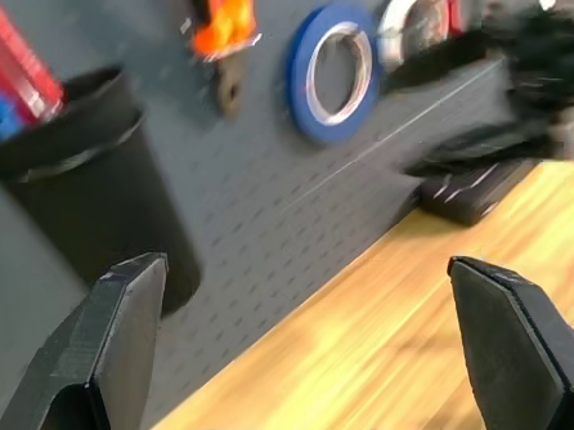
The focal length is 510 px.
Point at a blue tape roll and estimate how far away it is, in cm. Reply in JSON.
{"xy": [333, 13], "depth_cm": 41.7}
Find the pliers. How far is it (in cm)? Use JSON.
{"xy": [225, 19], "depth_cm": 31.9}
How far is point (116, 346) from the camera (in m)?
0.091
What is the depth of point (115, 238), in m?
0.238
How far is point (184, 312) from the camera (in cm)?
43.1
